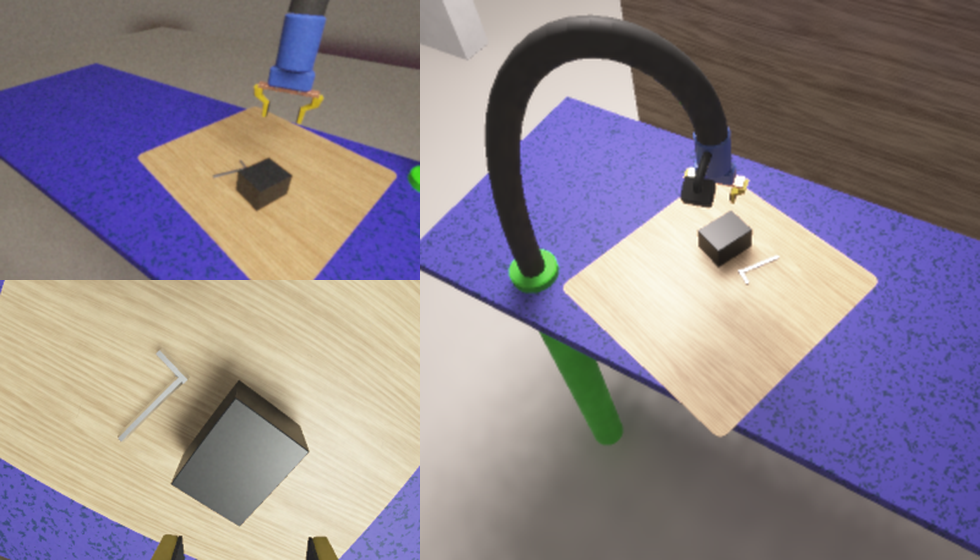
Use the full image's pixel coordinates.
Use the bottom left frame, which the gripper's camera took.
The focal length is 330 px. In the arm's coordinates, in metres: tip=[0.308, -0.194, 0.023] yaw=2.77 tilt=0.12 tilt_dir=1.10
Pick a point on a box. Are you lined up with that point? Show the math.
Box: at (240, 455)
Spot straight below the gripper: (248, 443)
Error right in the image ≈ -0.005 m
Error up in the image ≈ -0.009 m
Image right, in the arm's axes = (cos(yaw), sin(yaw)) = (cos(2.77), sin(2.77)) = (-0.932, 0.363)
Image up, in the arm's axes = (-sin(yaw), cos(yaw)) = (-0.363, -0.932)
Move = error right × image right + error up × image up = -0.005 × (-0.932, 0.363) + (-0.009) × (-0.363, -0.932) = (0.008, 0.007) m
Goal = tip + move = (0.308, -0.194) + (0.008, 0.007) = (0.316, -0.187) m
Distance to move = √(0.008² + 0.007²) = 0.011 m
Lined up (within 0.02 m)? 0.011 < 0.02, so yes
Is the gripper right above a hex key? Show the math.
Hex key: at (159, 398)
Spot straight below the gripper: (248, 443)
Error right in the image ≈ -0.072 m
Error up in the image ≈ 0.018 m
Image right, in the arm's axes = (cos(yaw), sin(yaw)) = (cos(2.77), sin(2.77)) = (-0.932, 0.363)
Image up, in the arm's axes = (-sin(yaw), cos(yaw)) = (-0.363, -0.932)
Move = error right × image right + error up × image up = -0.072 × (-0.932, 0.363) + 0.018 × (-0.363, -0.932) = (0.061, -0.043) m
Goal = tip + move = (0.308, -0.194) + (0.061, -0.043) = (0.369, -0.237) m
Distance to move = √(0.061² + (-0.043)²) = 0.075 m
Lined up (within 0.02 m)? 0.075 ≥ 0.02, so no
